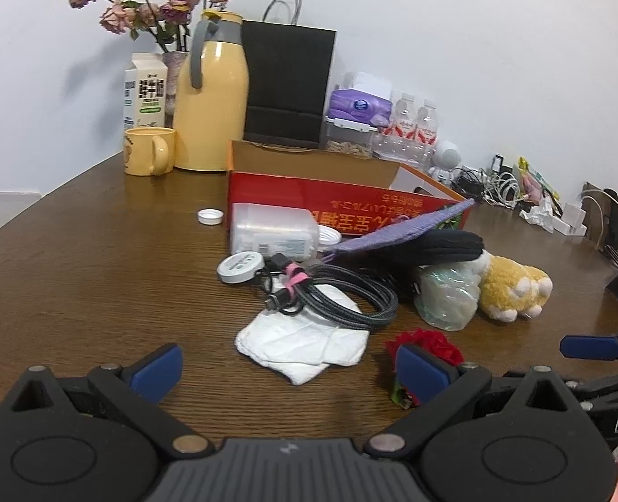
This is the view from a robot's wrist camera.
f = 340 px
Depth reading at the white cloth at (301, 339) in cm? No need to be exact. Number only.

22

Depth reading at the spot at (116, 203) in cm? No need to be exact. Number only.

40

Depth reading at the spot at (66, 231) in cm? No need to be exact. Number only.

32

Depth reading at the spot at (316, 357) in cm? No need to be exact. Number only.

21

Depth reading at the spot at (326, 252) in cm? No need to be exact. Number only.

36

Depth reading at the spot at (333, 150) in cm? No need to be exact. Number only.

72

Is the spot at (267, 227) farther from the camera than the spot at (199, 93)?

No.

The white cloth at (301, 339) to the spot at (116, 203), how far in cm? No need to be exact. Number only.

34

